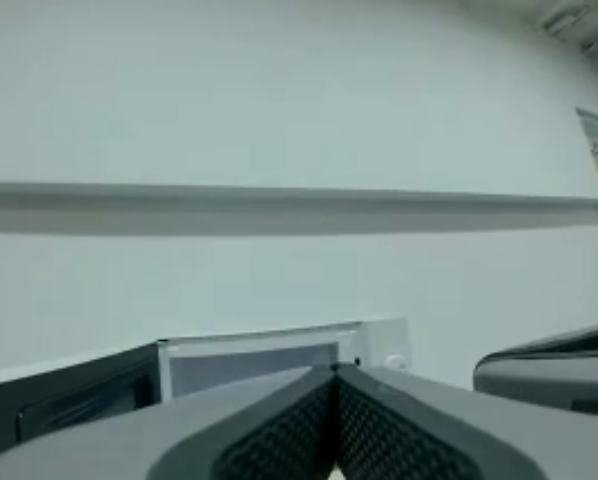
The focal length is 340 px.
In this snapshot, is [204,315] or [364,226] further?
[364,226]

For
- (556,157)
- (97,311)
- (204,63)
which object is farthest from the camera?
(556,157)

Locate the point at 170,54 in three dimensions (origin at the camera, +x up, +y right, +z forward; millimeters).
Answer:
(727, -524, 1197)

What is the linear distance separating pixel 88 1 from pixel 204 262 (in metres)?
1.253

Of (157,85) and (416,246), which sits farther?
(416,246)

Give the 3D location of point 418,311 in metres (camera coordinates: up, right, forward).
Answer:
(-0.305, 0.495, 1.352)

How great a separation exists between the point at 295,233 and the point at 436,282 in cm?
65.2

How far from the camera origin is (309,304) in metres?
1.256

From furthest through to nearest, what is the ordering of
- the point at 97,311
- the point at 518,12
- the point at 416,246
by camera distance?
the point at 518,12 > the point at 416,246 > the point at 97,311

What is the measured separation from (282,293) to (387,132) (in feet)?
2.593

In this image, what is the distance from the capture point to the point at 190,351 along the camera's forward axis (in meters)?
0.496

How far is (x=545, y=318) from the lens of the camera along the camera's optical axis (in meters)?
1.512

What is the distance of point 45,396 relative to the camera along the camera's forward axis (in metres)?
0.205

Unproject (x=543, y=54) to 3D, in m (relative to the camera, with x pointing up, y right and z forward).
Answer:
(1.306, 1.730, 1.836)

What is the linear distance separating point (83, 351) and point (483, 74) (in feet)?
7.425

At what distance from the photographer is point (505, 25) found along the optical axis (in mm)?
1790

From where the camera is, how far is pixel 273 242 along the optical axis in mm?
1272

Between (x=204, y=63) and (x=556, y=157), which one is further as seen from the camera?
(x=556, y=157)

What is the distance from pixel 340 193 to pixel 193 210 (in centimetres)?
55.8

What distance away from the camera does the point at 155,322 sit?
112.4 cm

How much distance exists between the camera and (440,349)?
1.344 meters

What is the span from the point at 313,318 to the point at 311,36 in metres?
1.213

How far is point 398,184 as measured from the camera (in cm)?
131.0
